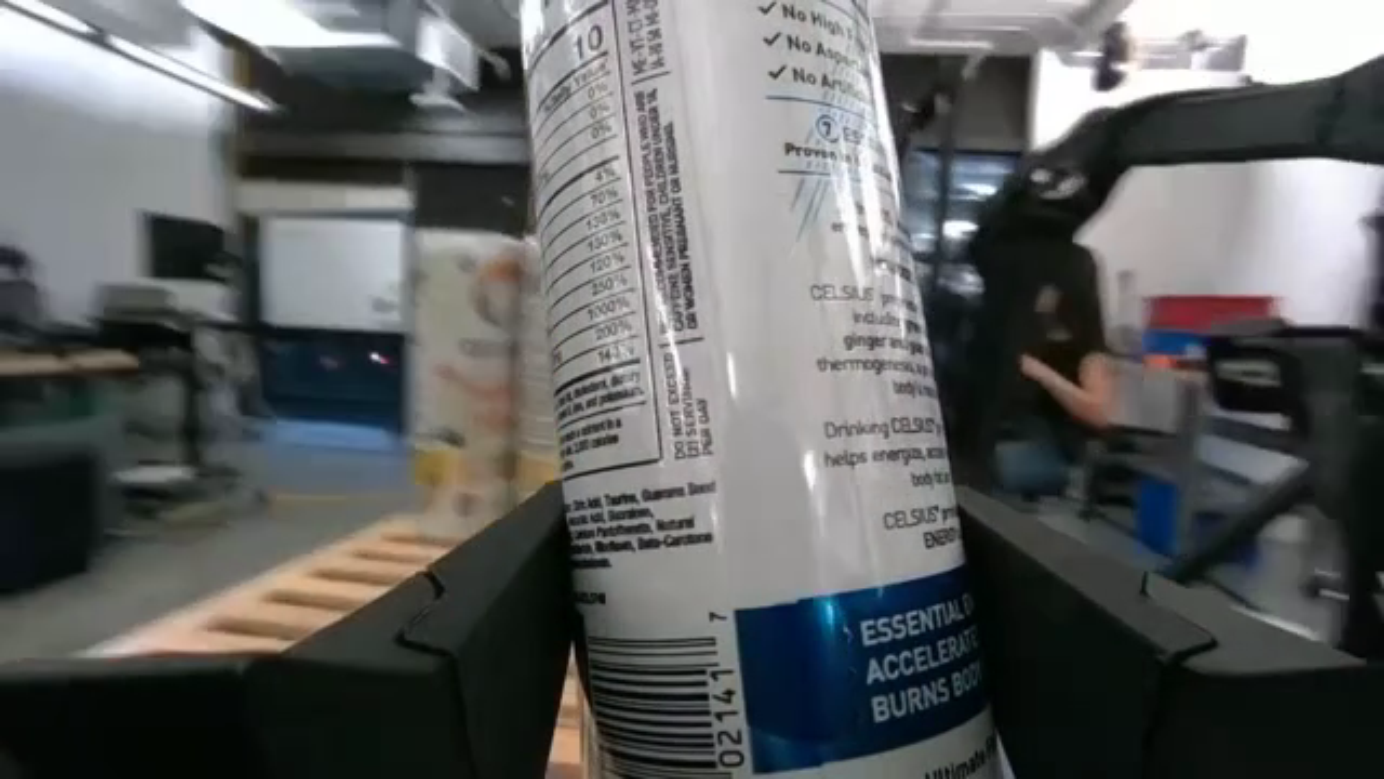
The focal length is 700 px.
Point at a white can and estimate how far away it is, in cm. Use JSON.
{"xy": [775, 602], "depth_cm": 7.3}
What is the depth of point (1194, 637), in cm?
6.1
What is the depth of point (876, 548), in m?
0.075
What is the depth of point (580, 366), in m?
0.086
